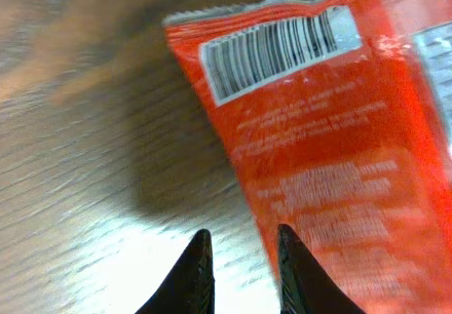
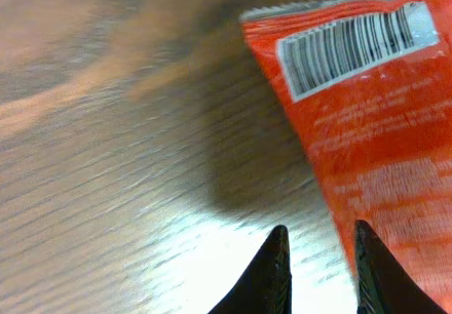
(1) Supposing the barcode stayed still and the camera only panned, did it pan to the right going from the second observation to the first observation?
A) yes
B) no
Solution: A) yes
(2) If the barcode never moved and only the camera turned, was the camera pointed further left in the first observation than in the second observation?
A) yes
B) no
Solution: B) no
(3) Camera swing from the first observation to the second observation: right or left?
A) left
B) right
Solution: A) left
